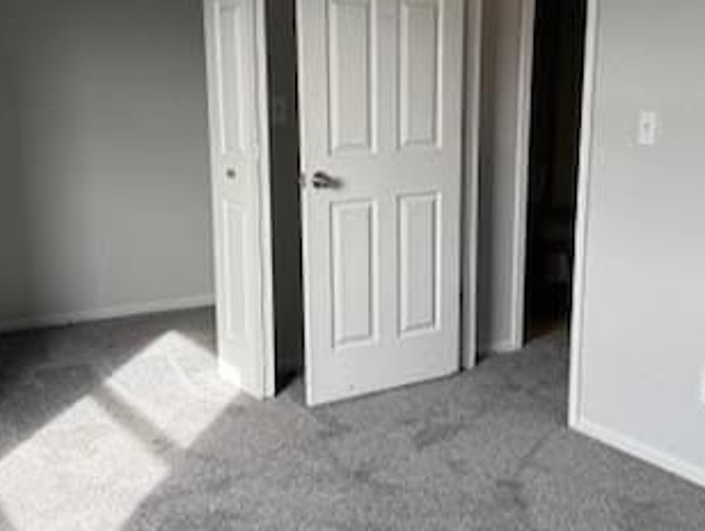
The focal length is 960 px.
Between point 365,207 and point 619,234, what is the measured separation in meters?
1.06

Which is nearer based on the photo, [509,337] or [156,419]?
[156,419]

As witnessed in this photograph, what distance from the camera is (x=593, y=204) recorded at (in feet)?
11.5

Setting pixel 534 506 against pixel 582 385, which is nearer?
pixel 534 506

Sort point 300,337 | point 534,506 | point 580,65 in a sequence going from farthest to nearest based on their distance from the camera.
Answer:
1. point 580,65
2. point 300,337
3. point 534,506

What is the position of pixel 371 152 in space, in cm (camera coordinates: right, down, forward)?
(8, -46, 390)

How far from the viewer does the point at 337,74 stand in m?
3.77

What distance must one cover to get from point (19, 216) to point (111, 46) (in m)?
1.01

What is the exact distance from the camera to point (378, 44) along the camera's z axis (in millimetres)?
3836

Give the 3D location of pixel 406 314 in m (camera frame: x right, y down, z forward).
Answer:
(0.24, 0.21, 4.14)

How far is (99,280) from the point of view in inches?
208

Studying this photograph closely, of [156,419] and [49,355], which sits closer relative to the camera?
[156,419]

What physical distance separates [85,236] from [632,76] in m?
3.14

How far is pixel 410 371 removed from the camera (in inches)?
166

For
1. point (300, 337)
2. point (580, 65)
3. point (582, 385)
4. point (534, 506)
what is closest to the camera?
point (534, 506)

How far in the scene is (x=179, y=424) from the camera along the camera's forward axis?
3.81 meters

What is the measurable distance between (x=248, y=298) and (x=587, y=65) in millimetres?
1664

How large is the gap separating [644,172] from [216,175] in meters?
1.81

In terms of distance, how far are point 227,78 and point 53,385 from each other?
1.56 metres

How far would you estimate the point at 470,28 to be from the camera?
13.4ft

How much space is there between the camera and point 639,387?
344cm

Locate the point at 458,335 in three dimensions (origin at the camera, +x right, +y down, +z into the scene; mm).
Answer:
(490, 320, 4343)

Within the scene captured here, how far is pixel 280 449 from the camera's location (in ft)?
11.7
